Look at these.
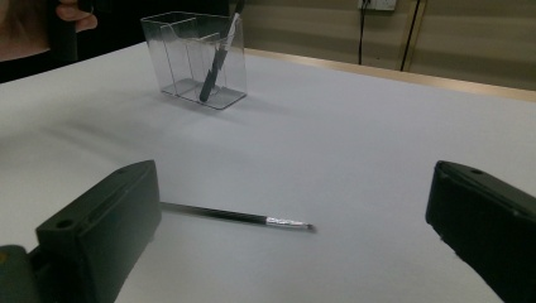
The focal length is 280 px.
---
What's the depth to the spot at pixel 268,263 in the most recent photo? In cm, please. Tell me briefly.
Around 17.9 cm.
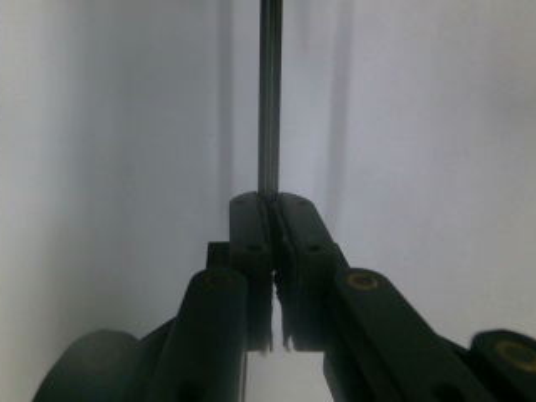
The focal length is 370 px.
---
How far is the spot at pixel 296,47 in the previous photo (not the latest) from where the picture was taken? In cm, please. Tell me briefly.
Approximately 161.3 cm.
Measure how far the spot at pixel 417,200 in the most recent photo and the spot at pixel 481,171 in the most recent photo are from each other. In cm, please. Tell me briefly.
About 2.9 cm.
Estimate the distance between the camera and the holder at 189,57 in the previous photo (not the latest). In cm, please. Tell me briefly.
Maybe 33.1 cm.
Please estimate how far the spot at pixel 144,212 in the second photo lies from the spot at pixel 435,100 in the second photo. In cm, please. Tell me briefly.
roughly 12.9 cm
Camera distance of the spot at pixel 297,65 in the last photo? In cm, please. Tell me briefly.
14.9 cm.
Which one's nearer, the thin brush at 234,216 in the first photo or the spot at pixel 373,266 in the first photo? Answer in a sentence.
The closer one is the spot at pixel 373,266 in the first photo.
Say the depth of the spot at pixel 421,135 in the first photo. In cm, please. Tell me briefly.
Around 28.9 cm.
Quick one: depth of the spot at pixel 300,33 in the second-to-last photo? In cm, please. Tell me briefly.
I'd say 155.9 cm.
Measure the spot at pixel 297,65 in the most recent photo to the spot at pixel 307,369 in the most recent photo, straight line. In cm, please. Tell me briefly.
That's roughly 13.1 cm.
